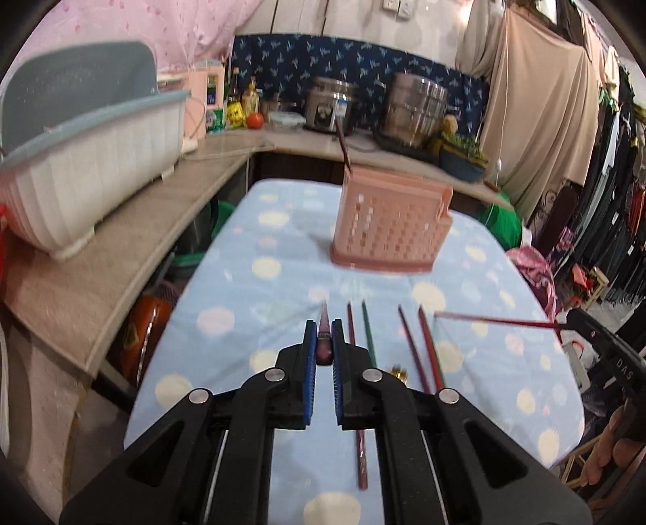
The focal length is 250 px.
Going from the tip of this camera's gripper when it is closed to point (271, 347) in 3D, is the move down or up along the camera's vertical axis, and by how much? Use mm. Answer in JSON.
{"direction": "down", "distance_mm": 63}

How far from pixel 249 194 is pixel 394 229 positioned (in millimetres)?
354

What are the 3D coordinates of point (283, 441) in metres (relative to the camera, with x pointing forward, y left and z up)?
(0.188, 0.038, -0.170)

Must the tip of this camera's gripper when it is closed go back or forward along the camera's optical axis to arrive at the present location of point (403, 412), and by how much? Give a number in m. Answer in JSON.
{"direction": "back", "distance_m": 0.073}

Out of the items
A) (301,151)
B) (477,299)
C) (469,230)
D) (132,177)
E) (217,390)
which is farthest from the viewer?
(301,151)

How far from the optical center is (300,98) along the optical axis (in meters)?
1.133

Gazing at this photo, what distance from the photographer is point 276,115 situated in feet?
2.927

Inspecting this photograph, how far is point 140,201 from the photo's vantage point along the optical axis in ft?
1.104

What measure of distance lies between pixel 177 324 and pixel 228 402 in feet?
0.816

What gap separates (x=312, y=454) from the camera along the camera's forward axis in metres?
0.182

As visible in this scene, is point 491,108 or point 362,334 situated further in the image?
point 491,108

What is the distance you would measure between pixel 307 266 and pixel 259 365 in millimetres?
177

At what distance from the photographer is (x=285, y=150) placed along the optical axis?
75.4cm

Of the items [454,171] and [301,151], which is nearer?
[301,151]

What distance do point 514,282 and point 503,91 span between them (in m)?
1.175

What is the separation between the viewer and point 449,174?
92.5cm

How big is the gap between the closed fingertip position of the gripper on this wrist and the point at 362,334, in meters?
0.186

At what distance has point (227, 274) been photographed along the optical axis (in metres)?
0.341

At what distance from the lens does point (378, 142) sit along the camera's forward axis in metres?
0.993

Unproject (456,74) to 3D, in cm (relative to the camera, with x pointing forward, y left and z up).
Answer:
(93.8, -74.1, 104.6)

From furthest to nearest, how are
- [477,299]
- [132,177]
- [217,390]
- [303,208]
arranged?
[303,208]
[477,299]
[132,177]
[217,390]

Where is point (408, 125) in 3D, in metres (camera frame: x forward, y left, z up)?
(0.880, -0.355, 0.567)

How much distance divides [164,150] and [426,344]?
53.4 centimetres

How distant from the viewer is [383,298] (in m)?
0.354

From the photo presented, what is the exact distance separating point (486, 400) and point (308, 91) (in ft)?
3.856

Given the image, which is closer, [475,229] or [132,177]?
[132,177]

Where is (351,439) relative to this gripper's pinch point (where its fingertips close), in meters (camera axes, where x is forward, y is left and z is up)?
(0.067, -0.027, -0.140)
